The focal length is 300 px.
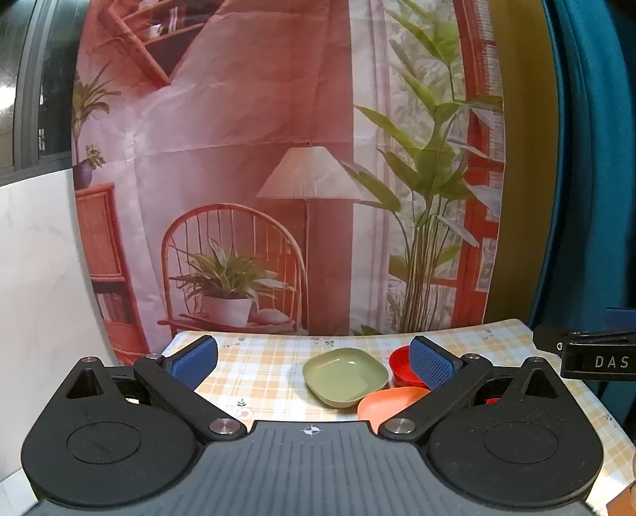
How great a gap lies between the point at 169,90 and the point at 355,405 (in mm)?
829

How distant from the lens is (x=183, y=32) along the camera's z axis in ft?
1.753

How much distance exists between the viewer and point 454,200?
64.8 centimetres

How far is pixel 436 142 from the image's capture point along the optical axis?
605 mm

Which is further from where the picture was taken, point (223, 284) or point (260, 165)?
point (223, 284)

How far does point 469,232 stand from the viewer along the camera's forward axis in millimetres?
670

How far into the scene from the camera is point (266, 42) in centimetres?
54.7

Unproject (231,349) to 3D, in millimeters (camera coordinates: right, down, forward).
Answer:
(-185, 188, 656)

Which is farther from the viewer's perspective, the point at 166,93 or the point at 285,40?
the point at 166,93

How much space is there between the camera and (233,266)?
74.9 centimetres

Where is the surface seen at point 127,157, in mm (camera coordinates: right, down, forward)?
(-504, -304, 661)

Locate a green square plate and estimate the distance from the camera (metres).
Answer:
(345, 375), 0.561 metres

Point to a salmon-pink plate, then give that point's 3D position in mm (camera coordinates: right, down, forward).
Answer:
[392,403], at (139, 235, 466)

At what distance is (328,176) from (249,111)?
243 mm

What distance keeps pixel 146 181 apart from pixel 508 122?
982 millimetres

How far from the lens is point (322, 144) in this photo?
62.9cm

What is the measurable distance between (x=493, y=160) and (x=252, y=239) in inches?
25.01

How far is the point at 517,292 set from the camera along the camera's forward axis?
0.773 metres

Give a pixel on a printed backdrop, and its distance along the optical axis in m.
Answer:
(247,159), 0.654 m
